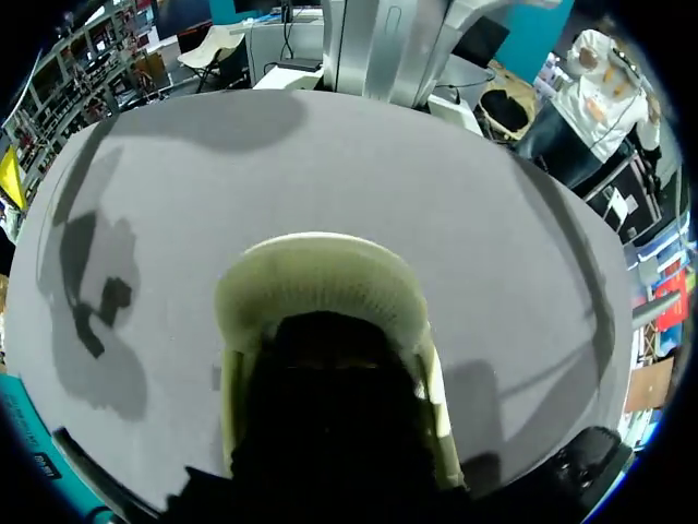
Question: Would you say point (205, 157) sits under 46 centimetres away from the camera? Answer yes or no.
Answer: yes

